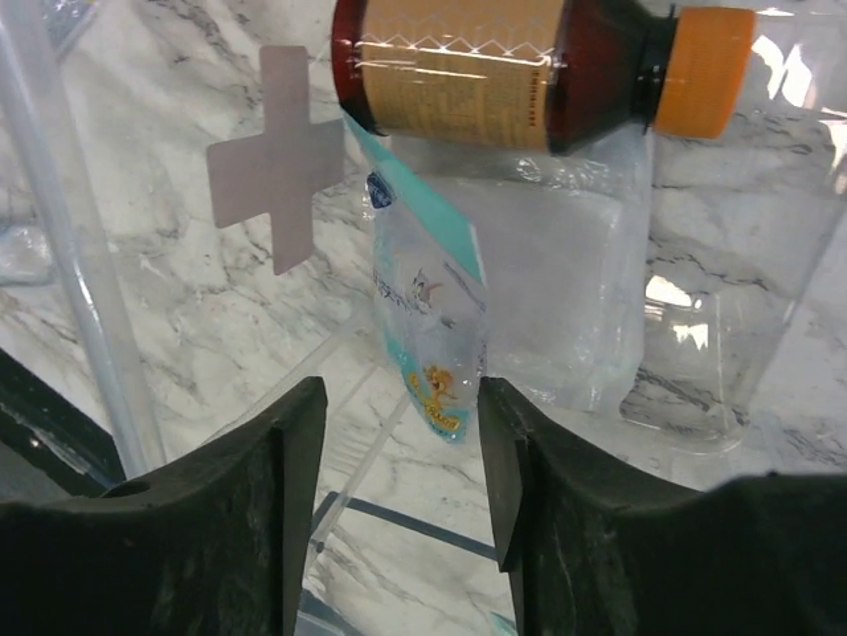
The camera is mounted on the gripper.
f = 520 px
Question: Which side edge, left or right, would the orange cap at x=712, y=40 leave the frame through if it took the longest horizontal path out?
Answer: Left.

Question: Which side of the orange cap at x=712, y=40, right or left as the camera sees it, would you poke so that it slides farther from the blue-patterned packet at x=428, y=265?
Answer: Left.

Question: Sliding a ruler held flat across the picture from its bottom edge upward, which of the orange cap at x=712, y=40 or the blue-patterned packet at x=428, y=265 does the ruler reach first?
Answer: The blue-patterned packet.

